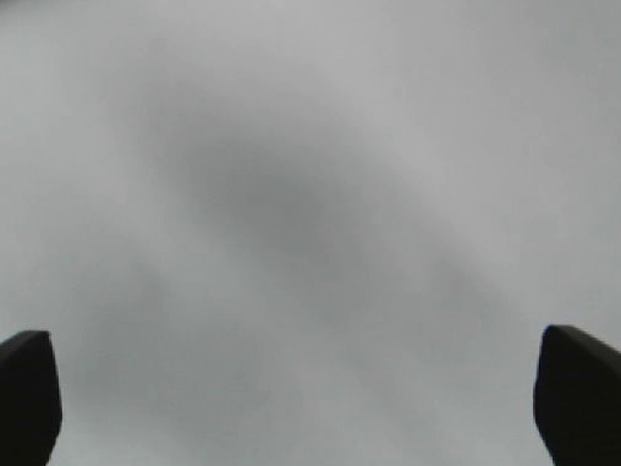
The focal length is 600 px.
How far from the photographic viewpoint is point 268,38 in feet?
0.762

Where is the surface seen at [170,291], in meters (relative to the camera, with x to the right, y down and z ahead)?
(-0.049, 0.020, 0.211)

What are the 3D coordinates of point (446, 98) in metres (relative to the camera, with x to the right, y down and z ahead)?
(0.054, -0.053, 0.238)

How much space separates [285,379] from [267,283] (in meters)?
0.034

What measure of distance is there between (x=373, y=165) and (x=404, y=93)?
0.032m

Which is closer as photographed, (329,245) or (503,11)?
(329,245)

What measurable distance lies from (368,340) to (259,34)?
0.123m

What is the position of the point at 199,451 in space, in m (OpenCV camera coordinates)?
(-0.037, 0.073, 0.205)

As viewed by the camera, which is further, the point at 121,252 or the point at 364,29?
the point at 364,29

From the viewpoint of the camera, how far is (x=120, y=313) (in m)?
0.208

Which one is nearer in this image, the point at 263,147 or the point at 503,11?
the point at 263,147

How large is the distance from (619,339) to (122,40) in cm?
21.7

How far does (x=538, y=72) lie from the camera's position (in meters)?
0.245

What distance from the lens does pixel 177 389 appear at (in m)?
0.207

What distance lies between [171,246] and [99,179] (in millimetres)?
35

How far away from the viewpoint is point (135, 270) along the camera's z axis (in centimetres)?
21.1

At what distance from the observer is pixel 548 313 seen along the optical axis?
0.753 ft

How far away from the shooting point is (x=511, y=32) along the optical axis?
0.246 m

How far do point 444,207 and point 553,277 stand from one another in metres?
0.049

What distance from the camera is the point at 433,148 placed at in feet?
0.768

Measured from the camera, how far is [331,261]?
0.222 m
